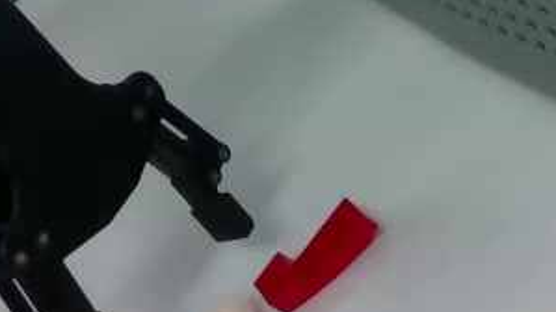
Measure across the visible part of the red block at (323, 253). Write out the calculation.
Actual span: about 4.9 cm
Opposite edges: (266, 300), (368, 216)
Span in the image = sqrt((368 - 266)^2 + (300 - 216)^2) = 132 px
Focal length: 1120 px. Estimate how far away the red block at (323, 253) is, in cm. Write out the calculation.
Distance = focal length * actual span / span in the image = 1120 * 4.9 / 132 = 41.6 cm
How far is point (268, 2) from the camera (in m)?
0.593
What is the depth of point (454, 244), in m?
0.408
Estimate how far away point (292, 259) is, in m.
0.441
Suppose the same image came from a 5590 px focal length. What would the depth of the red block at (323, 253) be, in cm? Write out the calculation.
Distance = focal length * actual span / span in the image = 5590 * 4.9 / 132 = 207.5 cm
